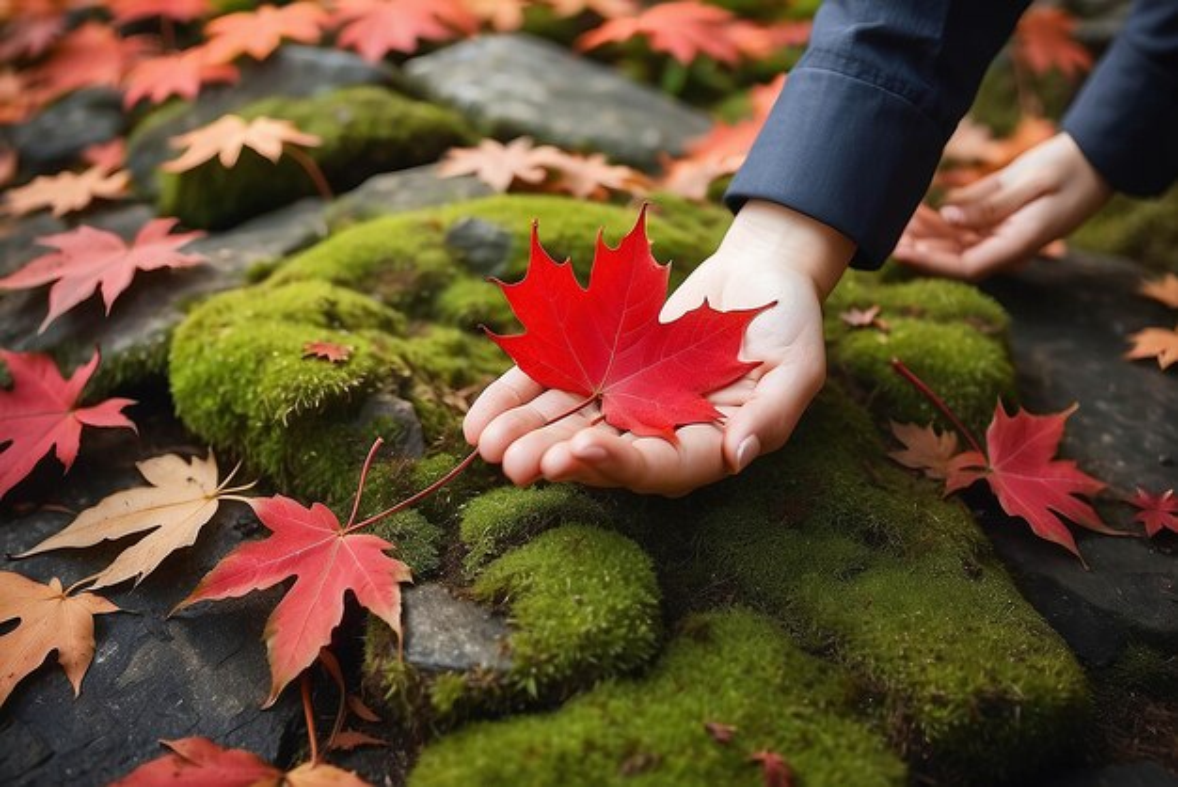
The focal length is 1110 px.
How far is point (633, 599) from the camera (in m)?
0.479
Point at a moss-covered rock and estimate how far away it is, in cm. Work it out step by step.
Pixel: (339, 155)
Edge pixels: (159, 204), (448, 110)
Size in the image = sqrt((448 - 159)**2 + (204 - 110)**2) = 304 px
Real size ~ 23.7 cm
Distance = focal length * real size / size in the image = 1110 * 23.7 / 304 = 86.5 cm
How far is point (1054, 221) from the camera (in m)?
0.735
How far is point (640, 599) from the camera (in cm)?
48.1
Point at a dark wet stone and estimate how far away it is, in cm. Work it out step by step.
Pixel: (556, 98)
Edge pixels: (409, 61), (702, 132)
Size in the image = sqrt((702 - 409)**2 + (132 - 61)**2) = 301 px
Real size ~ 26.2 cm
Distance = focal length * real size / size in the image = 1110 * 26.2 / 301 = 96.6 cm
